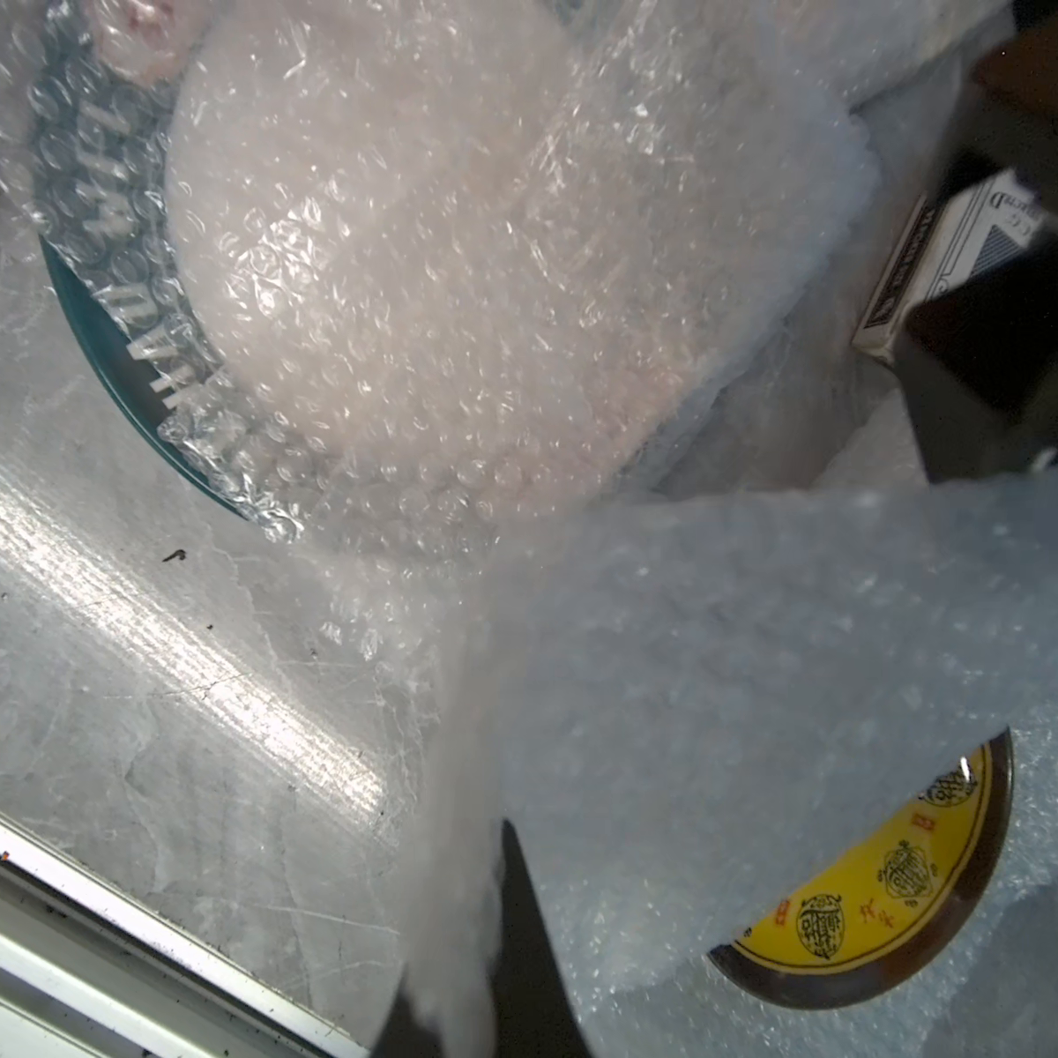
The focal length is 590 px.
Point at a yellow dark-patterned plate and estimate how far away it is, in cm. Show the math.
Pixel: (882, 909)
Opposite edges: (765, 999), (1009, 810)
Apparent size = sqrt((1009 - 765)^2 + (999 - 810)^2) = 309 px
True size ≈ 12.7 cm
Depth = focal length * true size / apparent size = 590 * 12.7 / 309 = 24.2 cm
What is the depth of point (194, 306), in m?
0.171
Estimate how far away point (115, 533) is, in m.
0.190
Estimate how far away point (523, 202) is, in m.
0.158
